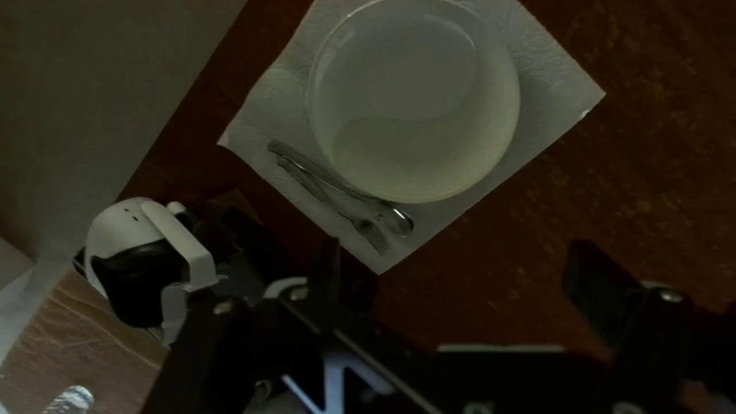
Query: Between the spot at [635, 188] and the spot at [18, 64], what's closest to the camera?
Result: the spot at [635, 188]
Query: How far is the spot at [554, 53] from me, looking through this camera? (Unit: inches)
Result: 16.2 inches
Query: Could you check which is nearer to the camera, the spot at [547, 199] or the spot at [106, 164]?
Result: the spot at [547, 199]
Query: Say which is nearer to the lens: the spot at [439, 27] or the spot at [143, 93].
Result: the spot at [439, 27]
